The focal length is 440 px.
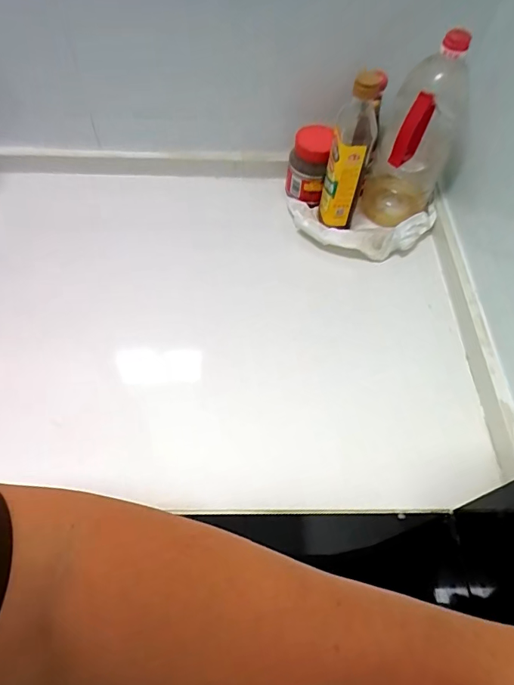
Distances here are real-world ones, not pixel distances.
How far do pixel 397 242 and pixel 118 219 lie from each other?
53.6cm

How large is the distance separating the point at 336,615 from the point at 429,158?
26.52 inches

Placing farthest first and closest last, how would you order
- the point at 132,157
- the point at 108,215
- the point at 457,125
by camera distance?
1. the point at 108,215
2. the point at 132,157
3. the point at 457,125

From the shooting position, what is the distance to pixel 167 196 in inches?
33.02

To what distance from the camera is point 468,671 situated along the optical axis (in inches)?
6.09

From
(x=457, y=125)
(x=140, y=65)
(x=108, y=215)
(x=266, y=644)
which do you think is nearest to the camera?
(x=266, y=644)

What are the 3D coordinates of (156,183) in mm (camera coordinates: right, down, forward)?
(-190, -300, 838)

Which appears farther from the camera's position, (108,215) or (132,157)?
(108,215)

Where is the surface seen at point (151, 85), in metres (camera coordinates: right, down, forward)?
(-0.146, -0.356, 0.614)

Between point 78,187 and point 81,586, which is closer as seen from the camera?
point 81,586

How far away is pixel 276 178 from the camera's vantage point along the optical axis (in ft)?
2.718

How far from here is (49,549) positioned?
0.570 ft

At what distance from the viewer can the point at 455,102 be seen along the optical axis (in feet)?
2.014

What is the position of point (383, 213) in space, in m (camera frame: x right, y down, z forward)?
(0.222, -0.226, 0.779)

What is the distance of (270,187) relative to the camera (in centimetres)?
82.9

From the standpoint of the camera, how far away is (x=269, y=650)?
6.31 inches

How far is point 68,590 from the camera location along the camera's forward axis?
16.9 cm

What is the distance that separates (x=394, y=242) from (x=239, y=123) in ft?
1.143

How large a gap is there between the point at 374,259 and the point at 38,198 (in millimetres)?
625

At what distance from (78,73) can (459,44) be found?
0.489 metres

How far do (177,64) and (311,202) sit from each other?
0.314 m

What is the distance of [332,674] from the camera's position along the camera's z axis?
0.514 ft
